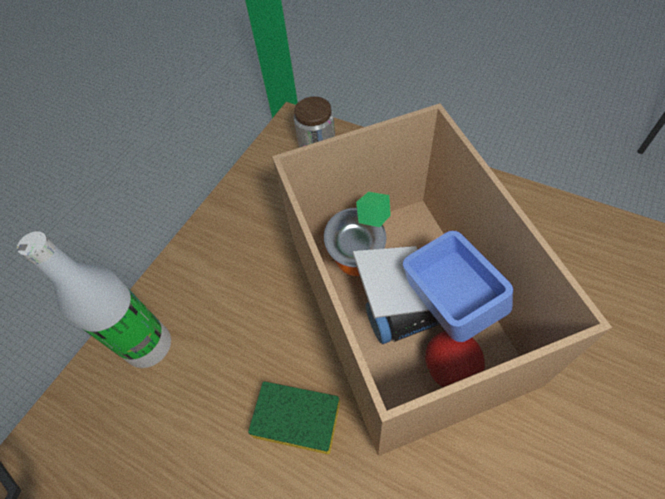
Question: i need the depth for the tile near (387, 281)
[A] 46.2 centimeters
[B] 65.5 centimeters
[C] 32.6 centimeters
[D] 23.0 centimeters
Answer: B

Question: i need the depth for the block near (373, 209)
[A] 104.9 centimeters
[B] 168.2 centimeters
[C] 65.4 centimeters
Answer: C

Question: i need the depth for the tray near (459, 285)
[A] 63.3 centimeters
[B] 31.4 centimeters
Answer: A

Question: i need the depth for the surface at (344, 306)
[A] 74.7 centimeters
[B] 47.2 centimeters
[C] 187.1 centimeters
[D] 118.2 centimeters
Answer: A

